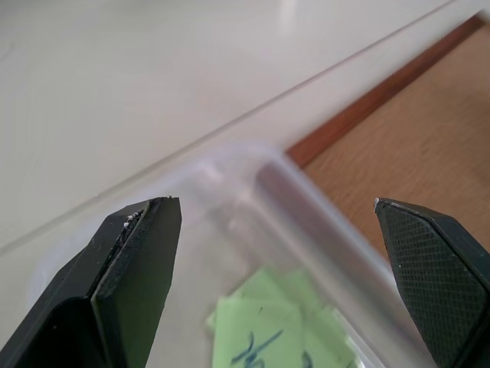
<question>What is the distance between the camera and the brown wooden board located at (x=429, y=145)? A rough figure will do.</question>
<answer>0.26m</answer>
